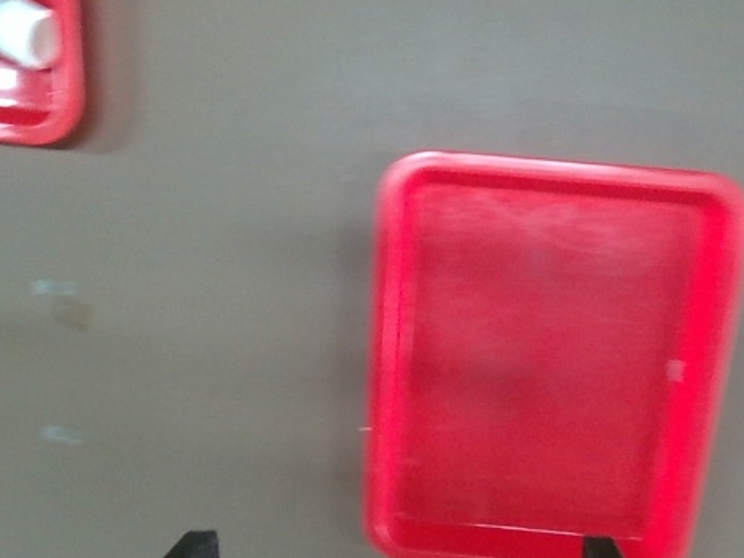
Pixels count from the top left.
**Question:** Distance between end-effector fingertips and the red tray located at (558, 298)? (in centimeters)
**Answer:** 34.5 centimeters

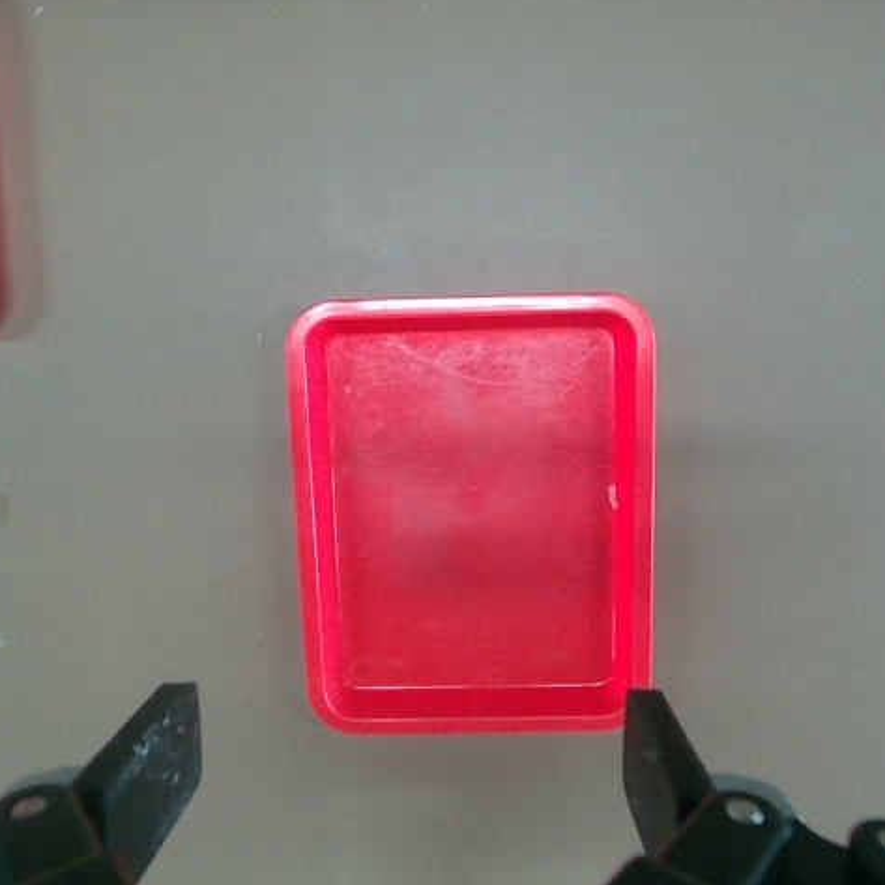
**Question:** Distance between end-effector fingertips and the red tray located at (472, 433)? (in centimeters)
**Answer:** 40.0 centimeters

